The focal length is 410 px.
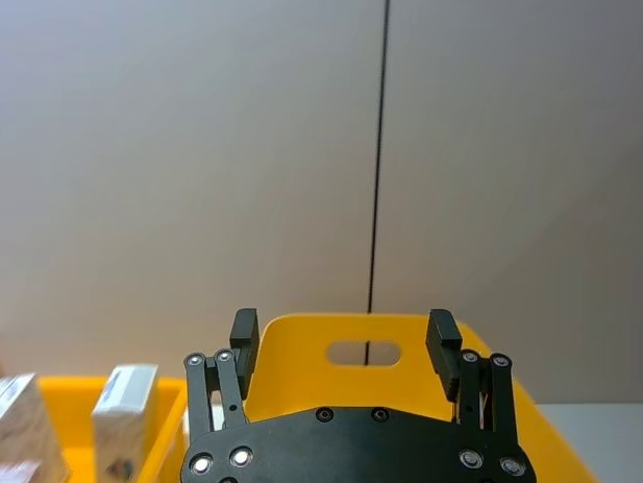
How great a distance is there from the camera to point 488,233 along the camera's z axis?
42.8 cm

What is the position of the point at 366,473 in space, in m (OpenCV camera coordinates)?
(0.011, 0.059, 0.104)

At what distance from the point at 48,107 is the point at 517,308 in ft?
1.70

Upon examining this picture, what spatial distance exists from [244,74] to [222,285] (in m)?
0.21

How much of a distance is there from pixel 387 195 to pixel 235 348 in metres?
0.29

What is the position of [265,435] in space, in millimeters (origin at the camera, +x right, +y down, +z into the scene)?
(-16, 55, 115)

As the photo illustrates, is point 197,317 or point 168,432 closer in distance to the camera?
point 168,432

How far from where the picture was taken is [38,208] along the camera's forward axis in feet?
1.32

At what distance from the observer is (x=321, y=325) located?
0.43 metres

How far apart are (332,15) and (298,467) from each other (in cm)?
37.6

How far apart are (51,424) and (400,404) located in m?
0.33

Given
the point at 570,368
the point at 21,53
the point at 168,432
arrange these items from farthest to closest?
the point at 570,368
the point at 21,53
the point at 168,432

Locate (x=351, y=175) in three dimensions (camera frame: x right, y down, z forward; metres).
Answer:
(0.030, -0.065, 0.409)

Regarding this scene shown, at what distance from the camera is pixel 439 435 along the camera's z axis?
113mm

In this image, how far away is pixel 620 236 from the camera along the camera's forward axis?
17.02 inches

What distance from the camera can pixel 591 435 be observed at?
0.44 metres

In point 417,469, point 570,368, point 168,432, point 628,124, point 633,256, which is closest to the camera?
point 417,469

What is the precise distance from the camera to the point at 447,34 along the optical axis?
0.38 m

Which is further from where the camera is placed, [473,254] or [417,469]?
[473,254]

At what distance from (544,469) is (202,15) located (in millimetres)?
451

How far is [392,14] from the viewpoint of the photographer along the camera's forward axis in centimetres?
37.4

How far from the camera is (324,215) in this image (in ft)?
1.37
